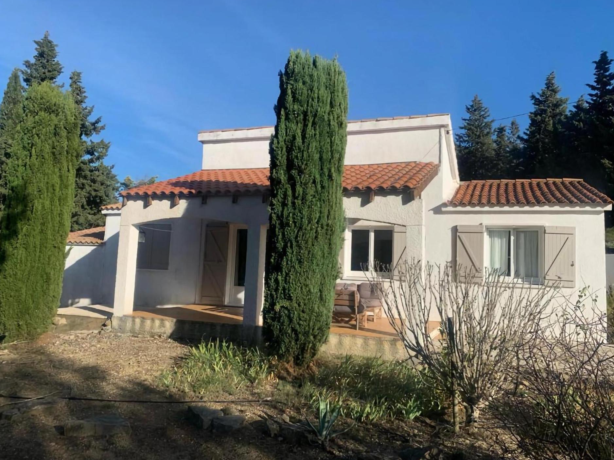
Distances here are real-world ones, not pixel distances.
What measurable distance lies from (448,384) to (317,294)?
2.57 metres

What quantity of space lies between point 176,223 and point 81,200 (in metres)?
13.6

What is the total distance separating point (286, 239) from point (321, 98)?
7.65 feet

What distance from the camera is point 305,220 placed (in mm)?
7245

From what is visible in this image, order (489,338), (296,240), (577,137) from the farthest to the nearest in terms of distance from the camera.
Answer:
(577,137)
(296,240)
(489,338)

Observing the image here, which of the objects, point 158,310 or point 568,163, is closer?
point 158,310

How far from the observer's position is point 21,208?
29.6ft

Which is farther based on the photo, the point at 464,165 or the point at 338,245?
the point at 464,165

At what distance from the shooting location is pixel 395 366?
7.00 metres

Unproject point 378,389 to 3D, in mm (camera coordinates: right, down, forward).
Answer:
(940, 2091, 6180)

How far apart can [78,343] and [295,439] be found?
6159 millimetres

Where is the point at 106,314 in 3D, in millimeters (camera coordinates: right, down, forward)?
(-4780, 2009, 11212)

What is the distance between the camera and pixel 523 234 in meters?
10.2

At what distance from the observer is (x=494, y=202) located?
1008 centimetres

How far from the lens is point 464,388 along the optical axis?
16.7 feet

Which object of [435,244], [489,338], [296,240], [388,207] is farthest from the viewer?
[435,244]

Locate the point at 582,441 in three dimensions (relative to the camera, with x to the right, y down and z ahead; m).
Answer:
(1.91, 1.47, 3.27)

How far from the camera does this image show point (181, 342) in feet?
30.2

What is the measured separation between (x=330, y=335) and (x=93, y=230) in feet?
38.6

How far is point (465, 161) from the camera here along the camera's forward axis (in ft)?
108

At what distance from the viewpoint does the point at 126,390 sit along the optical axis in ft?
20.8

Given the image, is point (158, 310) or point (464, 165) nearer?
point (158, 310)

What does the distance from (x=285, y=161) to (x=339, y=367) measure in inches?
129
